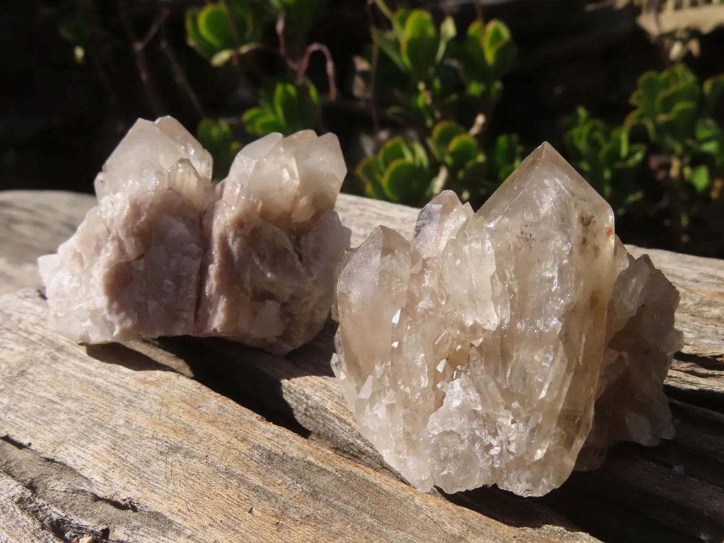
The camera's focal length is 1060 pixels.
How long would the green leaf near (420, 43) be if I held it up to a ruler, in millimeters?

24 mm

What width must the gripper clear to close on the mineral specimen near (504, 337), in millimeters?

65 mm

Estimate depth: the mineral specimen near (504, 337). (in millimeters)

219 mm

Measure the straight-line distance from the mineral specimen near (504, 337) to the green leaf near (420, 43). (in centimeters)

17.0 cm

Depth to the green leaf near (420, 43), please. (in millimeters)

362 mm

